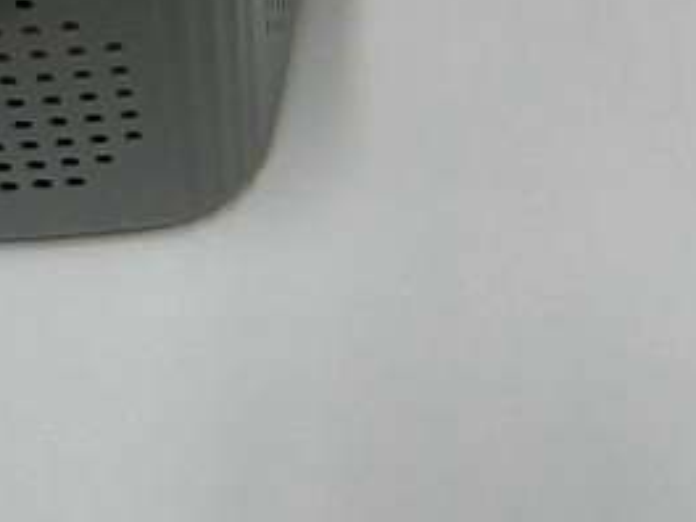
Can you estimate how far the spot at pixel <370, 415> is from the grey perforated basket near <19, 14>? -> 15.6 cm
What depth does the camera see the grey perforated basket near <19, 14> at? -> 33.3 cm
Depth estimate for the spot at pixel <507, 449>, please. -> 38.9 cm
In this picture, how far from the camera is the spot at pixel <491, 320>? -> 41.3 cm
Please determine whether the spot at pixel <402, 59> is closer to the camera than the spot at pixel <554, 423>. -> no
